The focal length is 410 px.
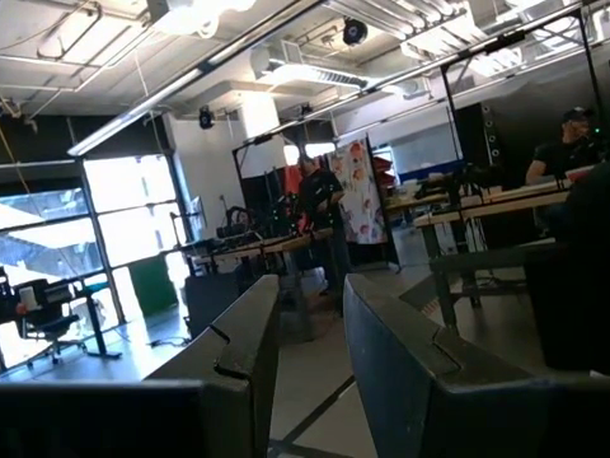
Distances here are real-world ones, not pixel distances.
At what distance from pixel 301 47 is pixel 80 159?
293.6cm

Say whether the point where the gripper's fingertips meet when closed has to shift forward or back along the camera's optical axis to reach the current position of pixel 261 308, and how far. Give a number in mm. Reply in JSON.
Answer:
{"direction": "back", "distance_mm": 26}

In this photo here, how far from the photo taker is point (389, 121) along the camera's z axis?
5118 millimetres

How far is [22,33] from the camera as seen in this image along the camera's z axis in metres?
3.269

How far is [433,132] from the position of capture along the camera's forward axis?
4827 mm

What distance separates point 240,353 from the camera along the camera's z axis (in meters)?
0.066

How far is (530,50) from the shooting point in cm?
311.5

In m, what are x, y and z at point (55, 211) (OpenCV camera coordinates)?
(-2.892, -0.198, 4.624)

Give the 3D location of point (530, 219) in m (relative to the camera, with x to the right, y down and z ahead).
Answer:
(1.359, -0.057, 2.561)

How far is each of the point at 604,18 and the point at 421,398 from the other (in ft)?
12.867

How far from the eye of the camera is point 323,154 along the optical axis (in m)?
5.634

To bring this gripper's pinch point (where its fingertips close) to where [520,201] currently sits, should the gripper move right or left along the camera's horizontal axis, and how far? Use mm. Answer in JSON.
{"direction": "right", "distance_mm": 1155}

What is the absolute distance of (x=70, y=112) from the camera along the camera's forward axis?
4713 mm

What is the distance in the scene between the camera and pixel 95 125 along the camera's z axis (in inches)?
198.27

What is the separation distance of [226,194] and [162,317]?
68.95 inches

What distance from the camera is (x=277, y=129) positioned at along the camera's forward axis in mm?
5462

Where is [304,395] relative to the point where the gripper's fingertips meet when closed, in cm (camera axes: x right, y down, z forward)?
(-1.0, 95.7, 232.3)

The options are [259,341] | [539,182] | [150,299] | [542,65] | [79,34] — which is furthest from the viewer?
[150,299]

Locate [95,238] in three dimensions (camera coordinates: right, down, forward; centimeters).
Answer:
(-251.5, 11.5, 484.0)

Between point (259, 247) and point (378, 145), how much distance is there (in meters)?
2.480

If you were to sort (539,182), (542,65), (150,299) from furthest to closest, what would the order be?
(150,299)
(542,65)
(539,182)

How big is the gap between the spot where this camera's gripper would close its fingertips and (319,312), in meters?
3.639

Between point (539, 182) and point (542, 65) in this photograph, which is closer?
point (539, 182)

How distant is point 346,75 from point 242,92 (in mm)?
1397

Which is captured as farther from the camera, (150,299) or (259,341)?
(150,299)

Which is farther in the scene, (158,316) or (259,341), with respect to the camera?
(158,316)

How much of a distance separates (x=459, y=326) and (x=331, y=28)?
10.793 feet
